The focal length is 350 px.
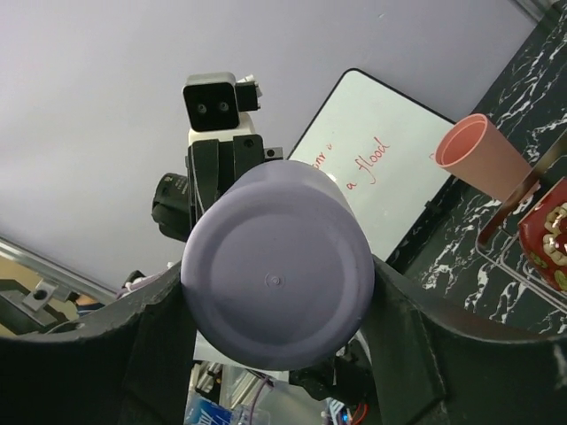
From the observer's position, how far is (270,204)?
10.1 centimetres

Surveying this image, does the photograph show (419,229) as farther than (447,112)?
No

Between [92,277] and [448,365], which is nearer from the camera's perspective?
[448,365]

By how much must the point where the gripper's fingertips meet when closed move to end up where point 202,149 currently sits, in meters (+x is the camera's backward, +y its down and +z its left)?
(-0.114, -0.070, 0.062)

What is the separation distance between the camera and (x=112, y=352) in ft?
0.215

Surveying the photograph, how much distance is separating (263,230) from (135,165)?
0.731 metres

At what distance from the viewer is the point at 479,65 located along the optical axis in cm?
73.1

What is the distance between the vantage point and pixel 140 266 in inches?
32.33

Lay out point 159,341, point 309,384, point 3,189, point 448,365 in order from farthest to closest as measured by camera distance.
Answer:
point 3,189 → point 309,384 → point 159,341 → point 448,365

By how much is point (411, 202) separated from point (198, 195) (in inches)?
20.50

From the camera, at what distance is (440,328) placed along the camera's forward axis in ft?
0.232

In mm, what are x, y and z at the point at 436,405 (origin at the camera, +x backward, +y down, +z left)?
(-70, 39, -31)

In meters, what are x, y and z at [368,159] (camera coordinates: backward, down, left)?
(-0.692, -0.113, -0.162)

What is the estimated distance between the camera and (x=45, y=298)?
0.788m

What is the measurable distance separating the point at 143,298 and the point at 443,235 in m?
0.599

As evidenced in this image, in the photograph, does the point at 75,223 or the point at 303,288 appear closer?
the point at 303,288

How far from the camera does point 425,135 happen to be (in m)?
0.657

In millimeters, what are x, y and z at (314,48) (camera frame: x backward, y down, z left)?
(-703, -342, -57)

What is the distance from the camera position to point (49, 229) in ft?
2.565

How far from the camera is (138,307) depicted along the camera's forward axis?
0.287 feet

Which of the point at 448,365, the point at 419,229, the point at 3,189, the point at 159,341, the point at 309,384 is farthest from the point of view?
the point at 3,189

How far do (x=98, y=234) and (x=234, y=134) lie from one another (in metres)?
0.636

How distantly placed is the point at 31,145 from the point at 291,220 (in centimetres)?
84.0

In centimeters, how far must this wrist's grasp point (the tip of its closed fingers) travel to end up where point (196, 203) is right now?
11.5

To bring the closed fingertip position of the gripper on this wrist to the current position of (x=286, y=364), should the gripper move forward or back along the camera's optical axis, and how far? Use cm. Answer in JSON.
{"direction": "back", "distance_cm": 3.7}

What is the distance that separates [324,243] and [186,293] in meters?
0.046

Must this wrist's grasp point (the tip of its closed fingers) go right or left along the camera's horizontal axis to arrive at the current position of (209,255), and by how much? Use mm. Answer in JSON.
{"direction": "left", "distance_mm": 22}
